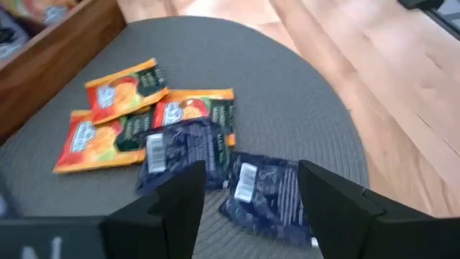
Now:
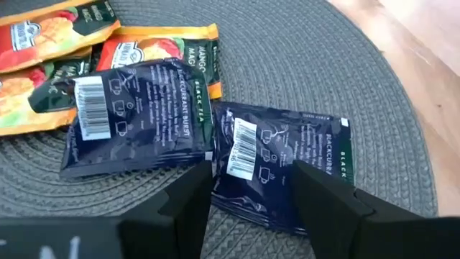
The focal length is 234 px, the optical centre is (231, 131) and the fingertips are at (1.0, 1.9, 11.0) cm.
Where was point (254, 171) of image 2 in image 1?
[252, 196]
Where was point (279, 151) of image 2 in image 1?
[270, 184]
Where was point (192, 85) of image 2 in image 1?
[216, 137]
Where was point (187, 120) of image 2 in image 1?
[213, 160]
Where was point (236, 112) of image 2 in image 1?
[244, 158]
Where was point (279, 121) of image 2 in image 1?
[271, 165]
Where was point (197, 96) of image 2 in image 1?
[219, 145]
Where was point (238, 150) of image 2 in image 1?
[242, 182]
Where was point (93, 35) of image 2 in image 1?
[150, 97]
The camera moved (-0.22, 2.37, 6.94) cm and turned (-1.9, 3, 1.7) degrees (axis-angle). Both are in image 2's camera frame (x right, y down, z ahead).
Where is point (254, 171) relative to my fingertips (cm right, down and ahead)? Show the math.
In image 1: (252, 196)
Lens distortion: small
With the camera's turn undone = (252, 196) rotated by (1.9, -3, -1.7) degrees = (241, 187)
Shift in y = 187 − 171 = 16 px
Pixels from centre = 187 − 131 = 56 px
Depth = (focal length × move down − pixels from centre × move ahead) / shift = (234 × 2.37 − 56 × 6.94) / 16 = (554.58 − 388.64) / 16 = 165.94 / 16 = 10.4 cm
Right of the camera = (x − centre x) × depth / focal length = (254 − 231) × 10.4 / 234 = 1.0 cm
Down from the camera = (y − centre y) × depth / focal length = (171 − 131) × 10.4 / 234 = 1.8 cm
Offset = (right, down, depth) − fingertips = (1.0, 1.8, 10.4) − (1.0, 1.9, 11.0) = (0.0, -0.1, -0.6) cm
Is that point where the fingertips would close? yes
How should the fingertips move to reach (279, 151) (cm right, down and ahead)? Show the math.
In image 1: (270, 184)
Lens distortion: small
With the camera's turn undone = (270, 184) rotated by (1.9, -3, -1.7) degrees = (259, 175)
Shift in y = 175 − 151 = 24 px
Pixels from centre = 175 − 131 = 44 px
Depth = (focal length × move down − pixels from centre × move ahead) / shift = (234 × 2.37 − 44 × 6.94) / 24 = (554.58 − 305.36) / 24 = 249.22 / 24 = 10.4 cm
Right of the camera = (x − centre x) × depth / focal length = (279 − 231) × 10.4 / 234 = 2.1 cm
Down from the camera = (y − centre y) × depth / focal length = (151 − 131) × 10.4 / 234 = 0.9 cm
Offset = (right, down, depth) − fingertips = (2.1, 0.9, 10.4) − (1.0, 1.9, 11.0) = (1.1, -1.0, -0.6) cm
Is that point where the fingertips would close? maybe
